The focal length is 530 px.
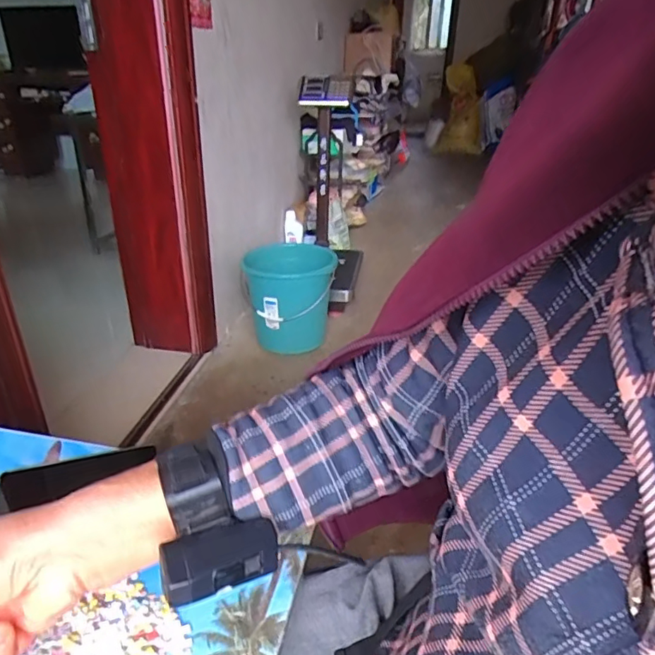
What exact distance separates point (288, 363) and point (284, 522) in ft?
4.338

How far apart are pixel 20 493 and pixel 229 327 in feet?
4.639

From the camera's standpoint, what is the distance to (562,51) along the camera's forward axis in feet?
0.742

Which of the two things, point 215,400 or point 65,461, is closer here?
point 65,461

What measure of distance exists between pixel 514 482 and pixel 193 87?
147.7 centimetres

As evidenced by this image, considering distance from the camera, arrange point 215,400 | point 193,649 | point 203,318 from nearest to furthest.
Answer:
point 193,649 → point 215,400 → point 203,318

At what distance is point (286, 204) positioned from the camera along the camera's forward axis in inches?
104.85

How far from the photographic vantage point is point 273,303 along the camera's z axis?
5.393ft

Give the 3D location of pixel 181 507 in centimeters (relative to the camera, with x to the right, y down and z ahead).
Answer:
(-9.0, 11.1, 31.9)

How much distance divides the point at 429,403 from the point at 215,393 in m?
1.251

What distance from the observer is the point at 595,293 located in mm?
206

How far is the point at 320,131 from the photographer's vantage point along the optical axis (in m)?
2.188

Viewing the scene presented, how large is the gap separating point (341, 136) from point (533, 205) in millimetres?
2381

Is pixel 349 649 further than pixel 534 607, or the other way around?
pixel 349 649

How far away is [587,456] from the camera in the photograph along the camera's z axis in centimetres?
20.4

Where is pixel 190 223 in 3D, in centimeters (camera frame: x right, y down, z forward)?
(-40.9, -30.8, 157.7)

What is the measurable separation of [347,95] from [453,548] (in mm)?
2010

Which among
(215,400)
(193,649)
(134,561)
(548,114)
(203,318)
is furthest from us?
(203,318)

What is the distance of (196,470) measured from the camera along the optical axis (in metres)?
0.326

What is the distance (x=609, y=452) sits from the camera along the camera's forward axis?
0.196 meters

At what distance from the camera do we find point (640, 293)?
15.8cm

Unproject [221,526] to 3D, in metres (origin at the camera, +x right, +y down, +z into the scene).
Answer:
(-0.064, 0.121, 0.315)
